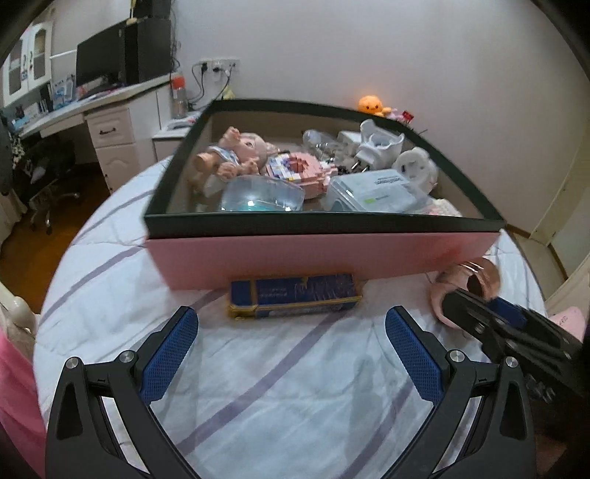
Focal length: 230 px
Question: Give the pixel coordinates of the blue tin.
Answer: column 295, row 294

Question: Find a doll. Give the pixel, then the depth in cm.
Answer: column 236, row 156, 18.3 cm

Question: Tell me if the shiny rose-gold can is beyond 30 cm from the camera. (Y/N)
Answer: N

Question: Given the spot at column 268, row 172 and the spot at column 138, row 155, return the one farther from the camera.
Answer: the spot at column 138, row 155

Question: what depth is the spot at column 331, row 268 at
[cm]
Answer: 13.2 cm

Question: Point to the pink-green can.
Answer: no pink-green can visible

